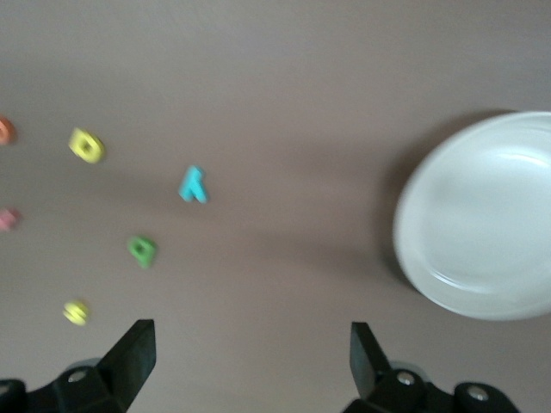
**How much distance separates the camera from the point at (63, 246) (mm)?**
372mm.

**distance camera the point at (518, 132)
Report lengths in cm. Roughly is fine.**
28cm.

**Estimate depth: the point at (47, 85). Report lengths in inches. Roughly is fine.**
12in.

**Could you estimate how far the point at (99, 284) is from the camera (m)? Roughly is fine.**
0.39m.

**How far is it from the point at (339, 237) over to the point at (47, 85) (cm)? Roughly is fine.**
31cm.

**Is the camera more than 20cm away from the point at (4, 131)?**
Yes.

